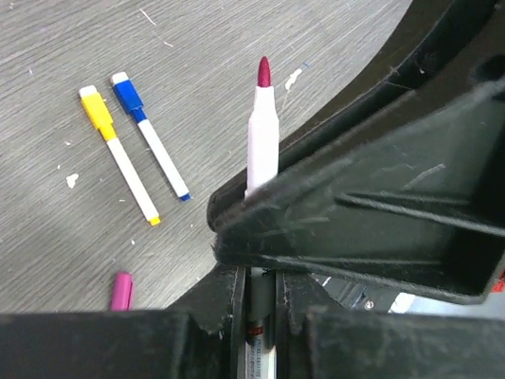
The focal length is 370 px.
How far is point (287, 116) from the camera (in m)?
0.376
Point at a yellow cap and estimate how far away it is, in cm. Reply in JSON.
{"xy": [96, 108], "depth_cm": 27.2}
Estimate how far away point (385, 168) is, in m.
0.097
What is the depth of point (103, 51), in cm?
29.0
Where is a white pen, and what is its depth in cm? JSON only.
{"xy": [264, 129], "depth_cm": 9.5}
